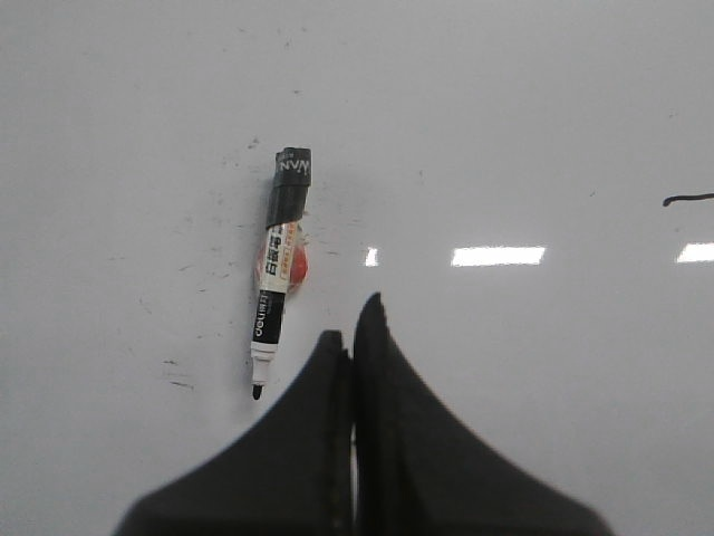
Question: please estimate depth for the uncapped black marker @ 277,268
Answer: 11.8 inches

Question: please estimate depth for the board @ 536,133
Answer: 13.6 inches

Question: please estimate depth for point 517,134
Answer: 13.6 inches

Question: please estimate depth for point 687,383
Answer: 13.4 inches

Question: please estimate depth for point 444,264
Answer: 13.2 inches

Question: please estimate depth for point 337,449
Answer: 3.0 inches

